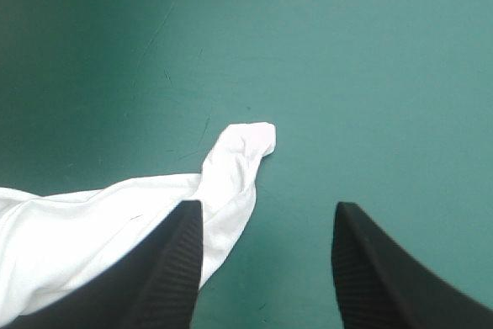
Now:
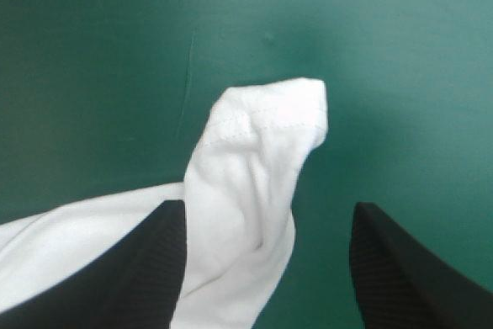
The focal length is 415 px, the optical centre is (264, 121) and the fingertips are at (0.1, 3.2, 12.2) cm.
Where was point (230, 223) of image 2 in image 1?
[225, 186]
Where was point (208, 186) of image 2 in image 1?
[215, 168]
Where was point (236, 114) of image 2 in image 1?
[233, 135]
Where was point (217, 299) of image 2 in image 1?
[212, 229]
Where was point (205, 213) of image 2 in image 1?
[213, 181]
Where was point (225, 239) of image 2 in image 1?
[223, 195]
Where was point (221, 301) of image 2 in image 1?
[214, 230]
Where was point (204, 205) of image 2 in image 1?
[213, 178]
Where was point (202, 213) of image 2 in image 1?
[211, 181]
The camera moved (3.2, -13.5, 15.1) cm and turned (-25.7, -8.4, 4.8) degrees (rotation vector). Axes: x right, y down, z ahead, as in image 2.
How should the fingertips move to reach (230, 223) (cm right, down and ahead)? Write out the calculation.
In image 1: (225, 186)
Lens distortion: small
Corrected for the turn = (225, 186) rotated by (25.7, 8.4, -4.8) degrees = (284, -4)
Parallax in y = -4 − 223 = -227 px
Pixels from centre = -4 − 121 = -125 px
Depth = (focal length × move down − pixels from centre × move ahead) ÷ parallax = (415 × (-13.5) − (-125) × 15.1) ÷ (-227) = (-5602.5 − (-1887.5)) ÷ (-227) = -3715 ÷ (-227) = 16.4 cm
Right of the camera = (x − centre x) × depth ÷ focal length = (230 − 264) × 16.4 ÷ 415 = -1.3 cm
Down from the camera = (y − centre y) × depth ÷ focal length = (223 − 121) × 16.4 ÷ 415 = 4.0 cm
From the fingertips = (right, down, depth) − fingertips = (-1.3, 4.0, 16.4) − (0.1, 3.2, 12.2) = (-1.4, 0.8, 4.2) cm
Between the fingers? no
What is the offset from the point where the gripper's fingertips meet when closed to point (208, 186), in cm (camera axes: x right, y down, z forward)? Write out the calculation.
In image 1: (215, 168)
Lens distortion: small
Corrected for the turn = (215, 168) rotated by (25.7, 8.4, -4.8) degrees = (272, -22)
Parallax in y = -22 − 186 = -208 px
Pixels from centre = -22 − 121 = -143 px
Depth = (focal length × move down − pixels from centre × move ahead) ÷ parallax = (415 × (-13.5) − (-143) × 15.1) ÷ (-208) = (-5602.5 − (-2159.3)) ÷ (-208) = -3443.2 ÷ (-208) = 16.6 cm
Right of the camera = (x − centre x) × depth ÷ focal length = (208 − 264) × 16.6 ÷ 415 = -2.2 cm
Down from the camera = (y − centre y) × depth ÷ focal length = (186 − 121) × 16.6 ÷ 415 = 2.6 cm
From the fingertips = (right, down, depth) − fingertips = (-2.2, 2.6, 16.6) − (0.1, 3.2, 12.2) = (-2.3, -0.6, 4.4) cm
Between the fingers? no
